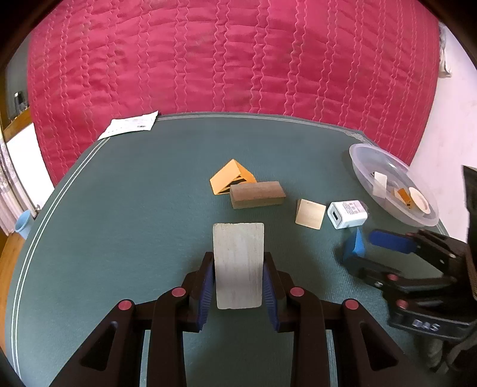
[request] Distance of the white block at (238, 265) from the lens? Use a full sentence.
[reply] From the viewpoint of this photo, the white block at (238, 265) is 10.4cm away.
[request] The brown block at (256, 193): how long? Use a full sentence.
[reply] Along its longest axis, the brown block at (256, 193) measures 6.1cm.
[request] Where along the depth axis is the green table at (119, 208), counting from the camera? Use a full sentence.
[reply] The green table at (119, 208) lies at roughly 18.9cm from the camera.
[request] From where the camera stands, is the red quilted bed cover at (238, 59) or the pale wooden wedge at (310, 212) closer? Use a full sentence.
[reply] From the camera's viewpoint, the closer of the red quilted bed cover at (238, 59) and the pale wooden wedge at (310, 212) is the pale wooden wedge.
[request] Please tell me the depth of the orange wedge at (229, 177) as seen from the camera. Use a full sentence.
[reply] The camera is separated from the orange wedge at (229, 177) by 20.7cm.
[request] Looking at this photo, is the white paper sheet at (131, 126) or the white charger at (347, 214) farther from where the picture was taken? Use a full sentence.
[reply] Of the white paper sheet at (131, 126) and the white charger at (347, 214), the one with the larger depth is the white paper sheet.
